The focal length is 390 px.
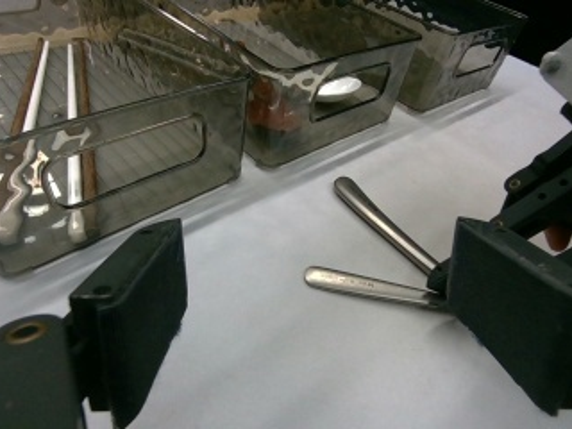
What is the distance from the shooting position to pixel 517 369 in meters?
0.077

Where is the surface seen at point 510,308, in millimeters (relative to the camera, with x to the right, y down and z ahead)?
(46, 19, 79)

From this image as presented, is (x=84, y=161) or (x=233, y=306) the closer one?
(x=233, y=306)

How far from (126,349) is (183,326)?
125 millimetres

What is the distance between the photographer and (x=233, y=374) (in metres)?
0.174

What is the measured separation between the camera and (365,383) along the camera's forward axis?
0.590 feet

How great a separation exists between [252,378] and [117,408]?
0.364ft

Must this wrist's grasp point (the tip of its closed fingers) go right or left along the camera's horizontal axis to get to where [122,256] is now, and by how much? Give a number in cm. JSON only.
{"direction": "left", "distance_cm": 4.4}

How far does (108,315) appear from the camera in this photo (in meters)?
0.066

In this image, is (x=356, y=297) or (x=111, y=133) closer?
(x=111, y=133)

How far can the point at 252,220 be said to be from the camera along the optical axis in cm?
24.4

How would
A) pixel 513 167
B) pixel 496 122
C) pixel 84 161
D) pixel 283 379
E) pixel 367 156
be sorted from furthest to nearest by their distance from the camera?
pixel 496 122 > pixel 513 167 > pixel 367 156 > pixel 84 161 > pixel 283 379

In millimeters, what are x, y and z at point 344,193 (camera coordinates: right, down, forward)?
(40, -14, 267)

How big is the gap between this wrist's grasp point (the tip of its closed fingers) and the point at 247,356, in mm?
94

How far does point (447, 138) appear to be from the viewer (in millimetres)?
352

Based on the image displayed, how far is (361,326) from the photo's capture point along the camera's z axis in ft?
0.662

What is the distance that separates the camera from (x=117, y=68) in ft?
1.143

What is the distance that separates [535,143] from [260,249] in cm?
30.4

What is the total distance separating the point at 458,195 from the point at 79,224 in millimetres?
256

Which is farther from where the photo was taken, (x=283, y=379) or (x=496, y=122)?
(x=496, y=122)

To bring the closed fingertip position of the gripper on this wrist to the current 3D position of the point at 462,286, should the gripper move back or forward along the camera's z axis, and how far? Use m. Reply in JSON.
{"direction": "back", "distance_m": 0.019}

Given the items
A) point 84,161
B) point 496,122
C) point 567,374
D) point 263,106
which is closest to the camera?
point 567,374

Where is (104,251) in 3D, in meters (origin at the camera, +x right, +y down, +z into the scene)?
(-0.099, 0.020, 0.211)

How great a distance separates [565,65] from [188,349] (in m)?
0.194

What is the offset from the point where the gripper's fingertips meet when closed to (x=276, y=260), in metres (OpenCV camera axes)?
(-0.016, 0.019, 0.111)

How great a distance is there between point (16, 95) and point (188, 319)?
0.242 meters

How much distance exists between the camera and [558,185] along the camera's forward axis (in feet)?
0.582
